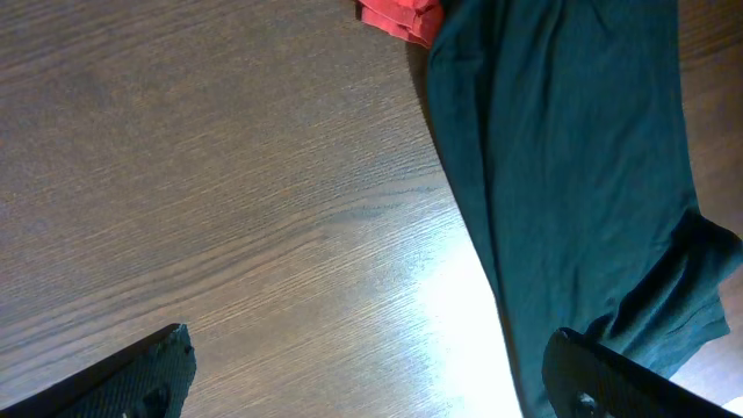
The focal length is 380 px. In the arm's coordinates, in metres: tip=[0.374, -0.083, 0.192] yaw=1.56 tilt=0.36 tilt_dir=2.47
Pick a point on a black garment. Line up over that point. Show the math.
Black garment: at (607, 259)
Where the gripper would land: (309, 216)
Offset right in the picture ~ 0.264 m
Offset up in the picture ~ -0.045 m
Picture right, in the arm's axes = (cos(yaw), sin(yaw)) = (cos(1.56), sin(1.56)) = (0.011, 1.000)
Picture up, in the arm's axes = (-sin(yaw), cos(yaw)) = (-1.000, 0.011)
Move = offset right * picture right + offset up * picture up = 0.264 * (0.011, 1.000) + (-0.045) * (-1.000, 0.011) = (0.048, 0.264) m
Goal = tip + move = (0.374, -0.083) + (0.048, 0.264) = (0.422, 0.181) m
Distance to move = sqrt(0.048**2 + 0.264**2) = 0.268 m
Lined up before the move (within 0.02 m)? 0.268 >= 0.02, so no
